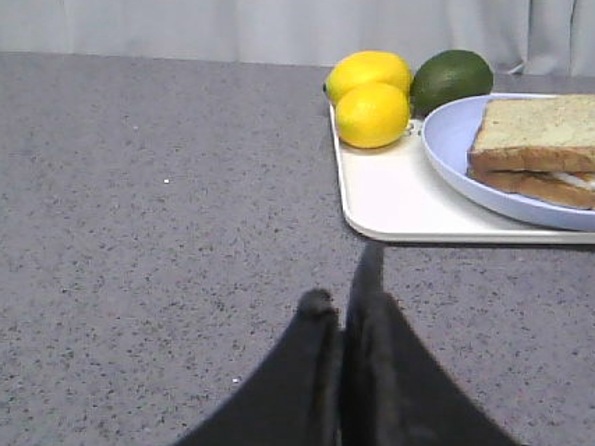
Prompt: In this picture, how far from the camera is point (322, 170)? A rough figure will do.
Response: Point (322, 170) is at a depth of 58 cm.

Prompt: How far back from the lens is point (321, 135)? A rough figure will do.
Response: Seen from the camera, point (321, 135) lies at a depth of 64 cm.

Prompt: How far does point (117, 431) lie from the point of view of this shot? A rough figure will do.
Response: Point (117, 431) lies at roughly 35 cm from the camera.

Prompt: Is it point (445, 351) or point (378, 57) that's farther from the camera?
Response: Of point (445, 351) and point (378, 57), the one with the larger depth is point (378, 57).

Prompt: Tell me whether point (67, 116) is closer to the camera than point (375, 308). (Y/N)
Response: N

Prompt: I'd like to know the distance between point (117, 431) and point (67, 116). A rough figure will do.
Response: As the crow flies, point (117, 431) to point (67, 116) is 38 cm.

Prompt: what is distance between point (375, 308) and point (322, 170)
A rough figure will do.
Response: Between point (375, 308) and point (322, 170), the distance is 47 cm.

